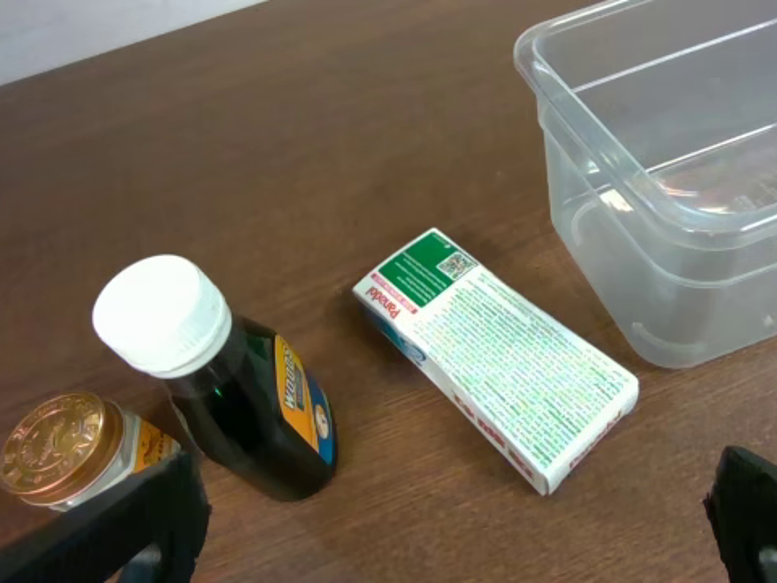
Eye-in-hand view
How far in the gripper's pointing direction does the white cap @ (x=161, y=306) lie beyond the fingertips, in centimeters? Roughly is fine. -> Something like 5 centimeters.
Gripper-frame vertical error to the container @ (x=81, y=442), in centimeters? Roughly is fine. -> Move 6 centimeters down.
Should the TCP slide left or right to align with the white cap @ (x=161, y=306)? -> Left.
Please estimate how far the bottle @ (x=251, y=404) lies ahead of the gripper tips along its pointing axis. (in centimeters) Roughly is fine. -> 6 centimeters along the approach axis.
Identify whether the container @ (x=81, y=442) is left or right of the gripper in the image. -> From what I can see, left.
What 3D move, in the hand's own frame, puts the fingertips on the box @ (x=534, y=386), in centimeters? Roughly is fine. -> The TCP reaches the box @ (x=534, y=386) after a tool-frame translation of 3 centimeters right, 5 centimeters down and 9 centimeters forward.
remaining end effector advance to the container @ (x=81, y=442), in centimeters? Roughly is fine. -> Close to 7 centimeters.
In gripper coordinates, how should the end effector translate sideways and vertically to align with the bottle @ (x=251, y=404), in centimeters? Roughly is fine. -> Move the gripper 7 centimeters left and 3 centimeters down.
